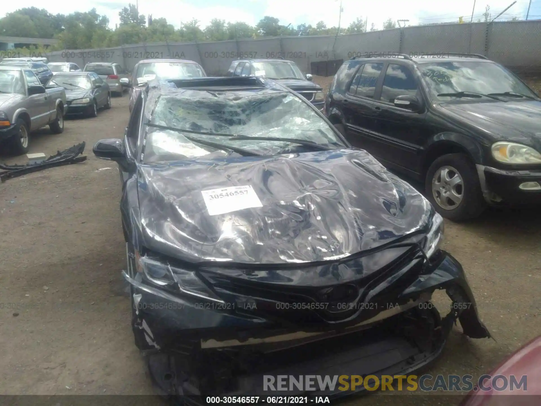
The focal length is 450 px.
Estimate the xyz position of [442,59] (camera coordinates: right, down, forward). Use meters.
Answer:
(2.31, -1.93, 6.04)

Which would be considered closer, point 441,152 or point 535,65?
point 441,152

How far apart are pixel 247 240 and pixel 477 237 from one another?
3298 millimetres

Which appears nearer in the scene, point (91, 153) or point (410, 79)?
point (410, 79)

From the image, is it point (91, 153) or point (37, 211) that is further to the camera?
point (91, 153)

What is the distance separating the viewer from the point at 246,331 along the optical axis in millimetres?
2148

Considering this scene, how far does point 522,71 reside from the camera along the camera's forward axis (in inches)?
509

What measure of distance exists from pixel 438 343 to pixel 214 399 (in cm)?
138

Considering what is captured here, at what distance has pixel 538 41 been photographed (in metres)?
12.6

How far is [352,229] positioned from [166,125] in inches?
74.9

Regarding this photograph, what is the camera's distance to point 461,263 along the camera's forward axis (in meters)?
4.17

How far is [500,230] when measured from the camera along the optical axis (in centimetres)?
489

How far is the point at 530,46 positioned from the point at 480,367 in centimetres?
1287

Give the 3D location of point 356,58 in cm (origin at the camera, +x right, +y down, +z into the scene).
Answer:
(139, -233, 726)

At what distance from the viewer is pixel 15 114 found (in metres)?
8.49

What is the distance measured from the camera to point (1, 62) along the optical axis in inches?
790

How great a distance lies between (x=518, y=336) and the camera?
3.15 metres

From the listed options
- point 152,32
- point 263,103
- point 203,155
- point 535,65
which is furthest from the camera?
point 152,32

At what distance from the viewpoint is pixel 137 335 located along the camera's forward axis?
235 cm

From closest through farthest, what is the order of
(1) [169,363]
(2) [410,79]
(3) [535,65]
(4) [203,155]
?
1. (1) [169,363]
2. (4) [203,155]
3. (2) [410,79]
4. (3) [535,65]

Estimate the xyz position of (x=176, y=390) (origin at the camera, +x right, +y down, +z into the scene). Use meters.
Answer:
(-0.48, 0.97, 2.31)

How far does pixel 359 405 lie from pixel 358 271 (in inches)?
31.7

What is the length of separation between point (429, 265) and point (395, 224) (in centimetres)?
29
